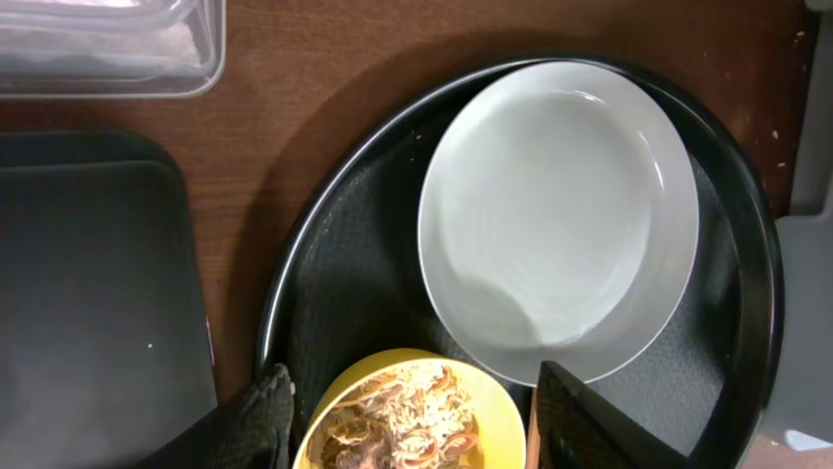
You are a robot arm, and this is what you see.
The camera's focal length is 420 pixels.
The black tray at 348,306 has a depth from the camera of 23.8 cm.
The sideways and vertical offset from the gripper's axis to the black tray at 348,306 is 3.8 cm left and 6.8 cm down.
